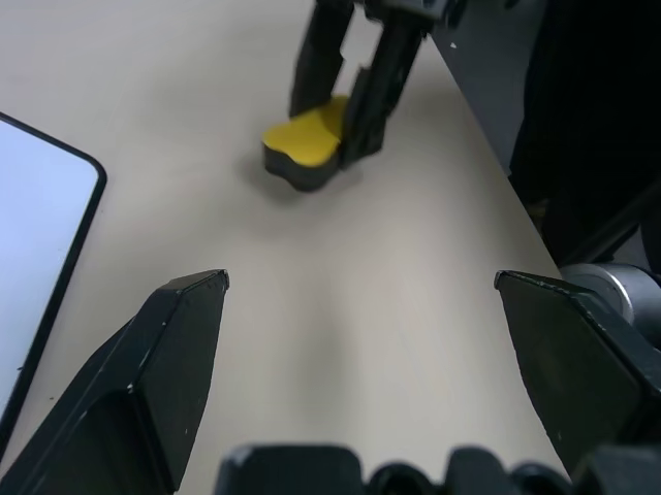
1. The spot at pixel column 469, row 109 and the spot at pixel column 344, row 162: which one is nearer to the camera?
the spot at pixel column 344, row 162
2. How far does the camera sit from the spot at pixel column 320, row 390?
about 16.9 cm
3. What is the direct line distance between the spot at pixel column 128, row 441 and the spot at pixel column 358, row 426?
about 11.7 cm
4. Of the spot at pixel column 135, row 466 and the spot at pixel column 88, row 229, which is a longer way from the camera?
the spot at pixel column 88, row 229
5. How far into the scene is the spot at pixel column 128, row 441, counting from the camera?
about 6.0 cm
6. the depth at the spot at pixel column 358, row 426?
about 16.1 cm
